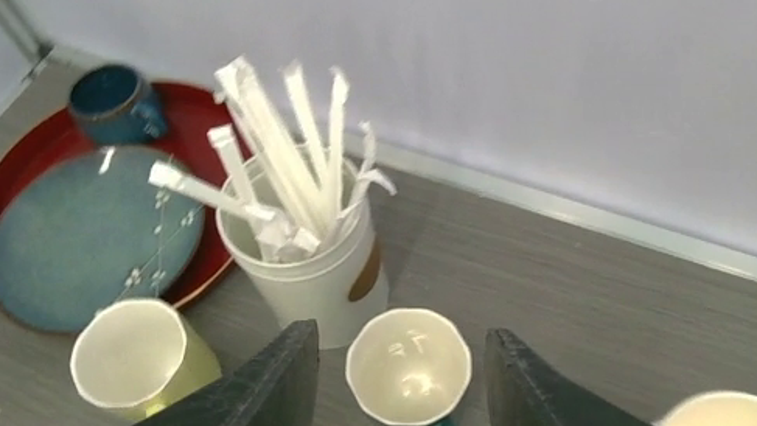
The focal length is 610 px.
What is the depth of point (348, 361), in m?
0.412
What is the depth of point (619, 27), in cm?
43.1
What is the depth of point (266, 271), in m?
0.416
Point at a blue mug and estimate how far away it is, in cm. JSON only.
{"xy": [115, 106], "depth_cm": 64.6}
